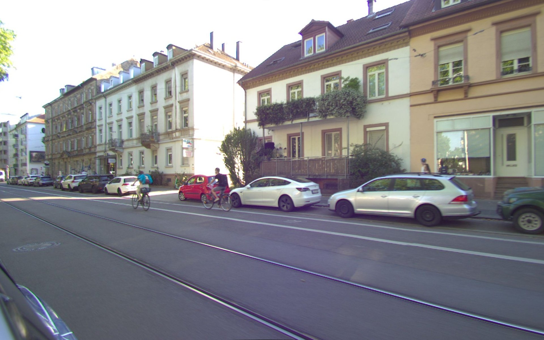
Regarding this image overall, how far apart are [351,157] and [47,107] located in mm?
64694

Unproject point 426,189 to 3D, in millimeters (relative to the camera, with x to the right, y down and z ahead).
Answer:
(4557, 574, 8108)

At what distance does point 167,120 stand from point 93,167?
20.0 meters

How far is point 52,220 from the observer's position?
9546 mm

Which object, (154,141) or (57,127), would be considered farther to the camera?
(57,127)

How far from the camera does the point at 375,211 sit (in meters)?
9.06

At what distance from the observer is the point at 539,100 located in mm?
11284

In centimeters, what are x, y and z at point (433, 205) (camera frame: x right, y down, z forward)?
(469, 99, 799)

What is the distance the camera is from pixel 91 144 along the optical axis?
4224 centimetres

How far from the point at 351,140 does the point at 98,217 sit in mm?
12854

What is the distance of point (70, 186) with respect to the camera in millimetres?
27710

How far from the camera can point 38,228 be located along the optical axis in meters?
7.96

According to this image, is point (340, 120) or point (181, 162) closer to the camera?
point (340, 120)

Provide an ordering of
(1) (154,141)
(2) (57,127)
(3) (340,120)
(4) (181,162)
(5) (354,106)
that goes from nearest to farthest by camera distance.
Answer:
(5) (354,106) → (3) (340,120) → (4) (181,162) → (1) (154,141) → (2) (57,127)

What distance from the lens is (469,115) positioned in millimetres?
12728

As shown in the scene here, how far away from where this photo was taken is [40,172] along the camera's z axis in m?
62.2

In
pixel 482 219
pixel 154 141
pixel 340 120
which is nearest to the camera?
pixel 482 219

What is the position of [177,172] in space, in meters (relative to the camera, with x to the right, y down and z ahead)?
(-8.76, 0.33, 27.54)

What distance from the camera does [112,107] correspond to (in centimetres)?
3778

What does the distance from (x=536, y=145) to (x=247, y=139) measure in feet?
50.0

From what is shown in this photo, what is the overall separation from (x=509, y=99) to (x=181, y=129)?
24.0 metres

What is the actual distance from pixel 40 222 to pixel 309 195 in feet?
30.3
